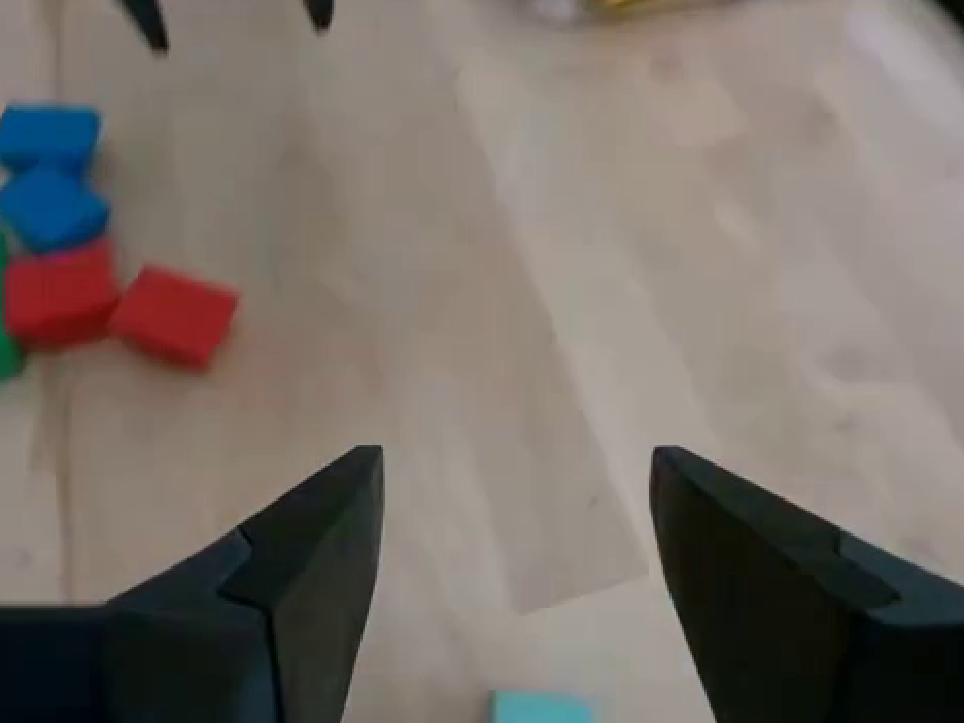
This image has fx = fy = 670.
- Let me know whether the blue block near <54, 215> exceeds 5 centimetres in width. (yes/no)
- No.
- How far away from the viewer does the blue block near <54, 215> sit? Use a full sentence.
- The blue block near <54, 215> has a depth from the camera of 26.2 centimetres.
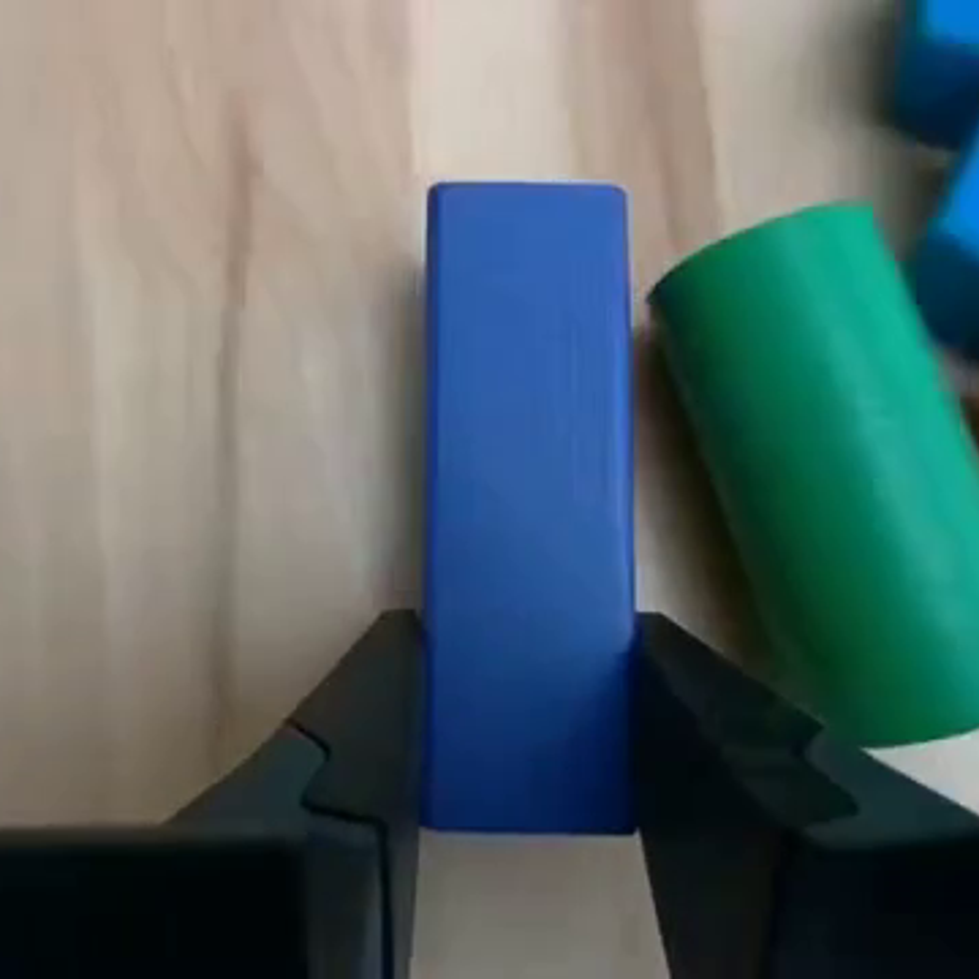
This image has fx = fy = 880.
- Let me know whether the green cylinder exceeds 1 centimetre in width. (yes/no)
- Yes.
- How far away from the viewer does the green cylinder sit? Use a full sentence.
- The green cylinder has a depth from the camera of 9.6 centimetres.
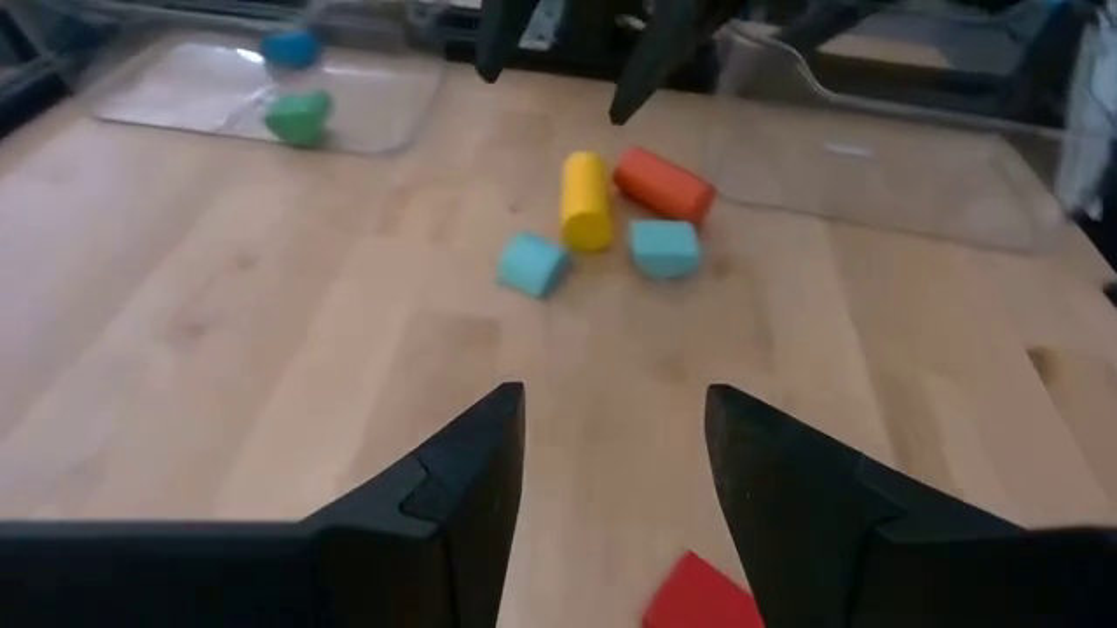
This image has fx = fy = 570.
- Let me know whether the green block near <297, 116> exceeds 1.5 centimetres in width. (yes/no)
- Yes.
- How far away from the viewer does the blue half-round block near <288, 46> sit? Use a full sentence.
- The blue half-round block near <288, 46> has a depth from the camera of 44.6 centimetres.
